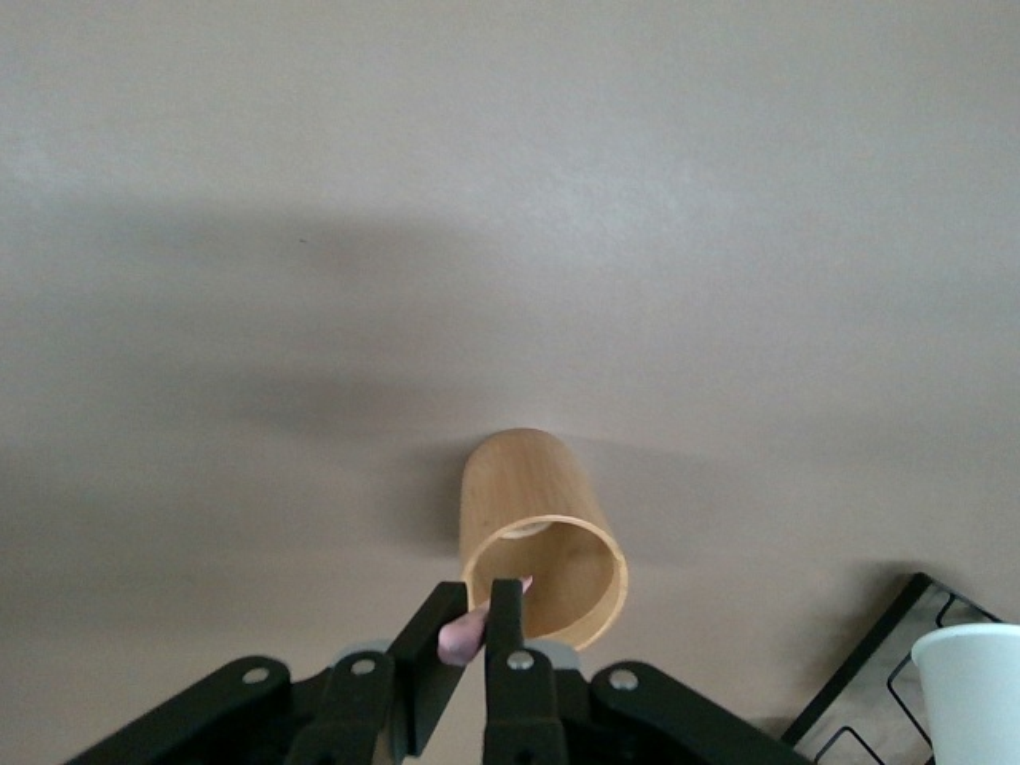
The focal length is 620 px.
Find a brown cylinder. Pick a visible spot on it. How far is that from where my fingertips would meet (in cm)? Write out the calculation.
Where the fingertips would meet: pixel (473, 609), depth: about 16.4 cm
Brown cylinder: pixel (536, 537), depth: about 37.2 cm
Ahead = object depth - fingertip depth = 37.2 - 16.4 = 20.8 cm
Right of the fingertips: about 2.4 cm
Down from the fingertips: about 3.2 cm
Distance = sqrt(ahead^2 + right^2 + down^2) = sqrt(20.8^2 + 2.4^2 + 3.2^2) = 21.2 cm
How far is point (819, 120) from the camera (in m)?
0.363
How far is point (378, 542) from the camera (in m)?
0.416
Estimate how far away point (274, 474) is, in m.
0.399
